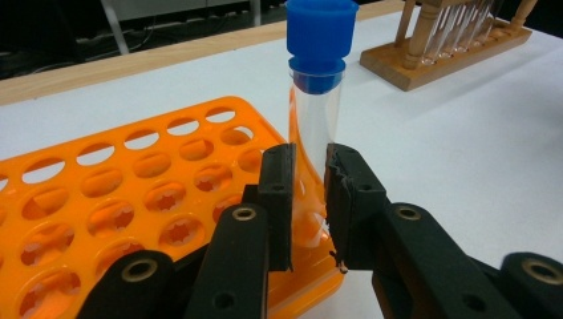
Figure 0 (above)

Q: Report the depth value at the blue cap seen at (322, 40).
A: Maybe 57 mm.
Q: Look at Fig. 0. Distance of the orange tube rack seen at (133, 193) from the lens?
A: It's about 127 mm away.
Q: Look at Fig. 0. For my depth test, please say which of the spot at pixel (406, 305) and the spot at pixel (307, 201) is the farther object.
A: the spot at pixel (307, 201)
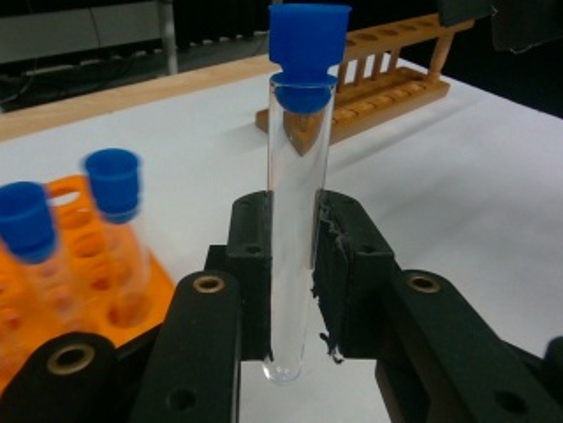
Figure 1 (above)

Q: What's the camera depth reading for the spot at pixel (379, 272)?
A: 75 mm from the camera.
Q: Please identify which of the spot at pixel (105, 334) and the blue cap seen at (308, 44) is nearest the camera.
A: The blue cap seen at (308, 44), by the look of it.
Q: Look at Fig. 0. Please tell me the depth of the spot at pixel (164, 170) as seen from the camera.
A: That's 139 mm.
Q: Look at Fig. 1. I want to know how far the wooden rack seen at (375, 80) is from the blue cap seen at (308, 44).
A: roughly 415 mm
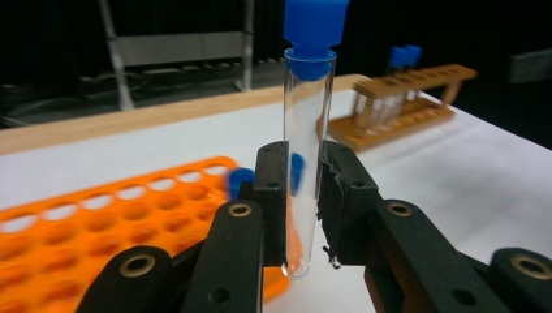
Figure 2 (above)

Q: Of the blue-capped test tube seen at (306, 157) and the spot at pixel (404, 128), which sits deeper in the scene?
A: The spot at pixel (404, 128) is deeper.
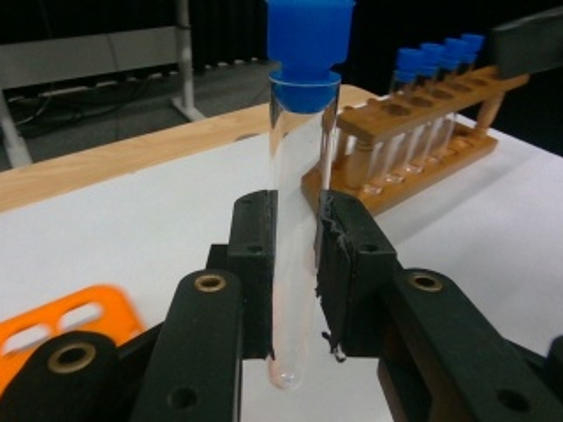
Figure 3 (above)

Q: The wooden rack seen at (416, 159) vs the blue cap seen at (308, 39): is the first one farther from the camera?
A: yes
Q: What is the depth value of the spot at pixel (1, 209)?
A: 312 mm, roughly.
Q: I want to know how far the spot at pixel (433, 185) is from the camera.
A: The camera is 367 mm from the spot at pixel (433, 185).
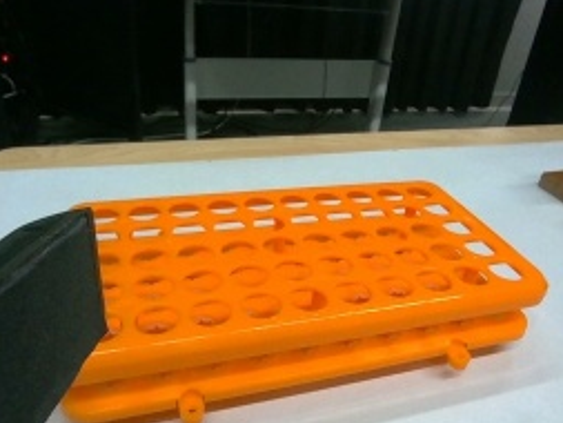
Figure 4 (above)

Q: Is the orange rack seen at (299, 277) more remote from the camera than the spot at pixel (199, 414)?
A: yes
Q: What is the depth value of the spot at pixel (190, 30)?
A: Depth: 1601 mm.
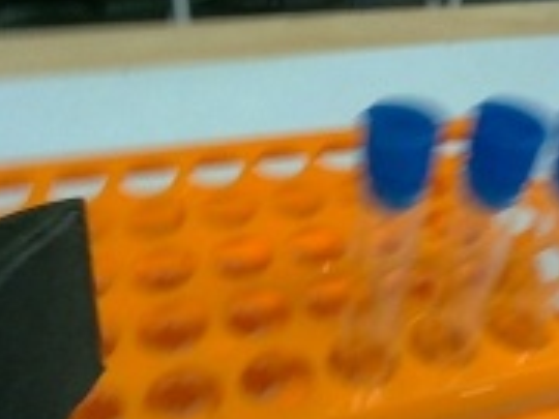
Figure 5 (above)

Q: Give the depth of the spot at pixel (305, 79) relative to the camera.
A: It's about 383 mm away.
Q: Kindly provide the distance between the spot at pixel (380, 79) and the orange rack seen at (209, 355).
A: About 252 mm, straight-line.
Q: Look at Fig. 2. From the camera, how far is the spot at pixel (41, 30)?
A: The camera is 1259 mm from the spot at pixel (41, 30).
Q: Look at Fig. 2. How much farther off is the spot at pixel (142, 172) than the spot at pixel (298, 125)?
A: It's 225 mm farther away.
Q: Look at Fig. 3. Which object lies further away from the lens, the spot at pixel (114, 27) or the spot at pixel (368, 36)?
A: The spot at pixel (114, 27) is further.
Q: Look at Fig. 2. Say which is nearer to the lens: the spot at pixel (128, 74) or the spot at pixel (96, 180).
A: The spot at pixel (96, 180) is closer.
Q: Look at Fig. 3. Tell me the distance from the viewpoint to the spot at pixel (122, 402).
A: 61 mm.
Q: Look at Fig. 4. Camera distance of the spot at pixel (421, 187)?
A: That's 334 mm.
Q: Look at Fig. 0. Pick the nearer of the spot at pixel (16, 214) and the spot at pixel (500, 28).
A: The spot at pixel (16, 214) is closer.
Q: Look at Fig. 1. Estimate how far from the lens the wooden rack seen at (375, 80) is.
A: 446 mm or so.
